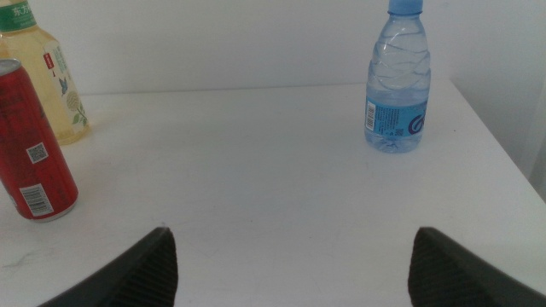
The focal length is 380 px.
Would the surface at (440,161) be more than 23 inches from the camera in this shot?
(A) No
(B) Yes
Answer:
A
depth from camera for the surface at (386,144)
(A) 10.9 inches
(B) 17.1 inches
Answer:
B
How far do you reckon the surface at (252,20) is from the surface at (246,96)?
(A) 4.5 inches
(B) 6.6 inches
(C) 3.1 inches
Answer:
A
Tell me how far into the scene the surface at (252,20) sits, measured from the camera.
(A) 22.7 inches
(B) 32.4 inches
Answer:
A
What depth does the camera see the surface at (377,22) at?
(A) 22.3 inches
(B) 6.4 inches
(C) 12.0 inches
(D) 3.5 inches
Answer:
A
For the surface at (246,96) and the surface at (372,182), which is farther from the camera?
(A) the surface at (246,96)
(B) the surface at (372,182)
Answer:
A
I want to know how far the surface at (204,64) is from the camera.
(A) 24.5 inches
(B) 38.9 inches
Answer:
A
